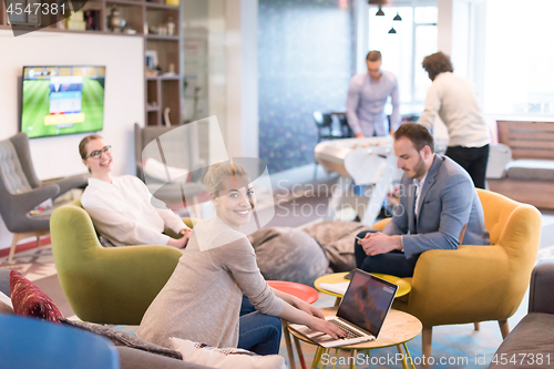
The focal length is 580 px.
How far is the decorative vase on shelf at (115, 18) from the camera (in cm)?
533.2
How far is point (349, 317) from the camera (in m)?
1.907
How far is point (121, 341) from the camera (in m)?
1.297
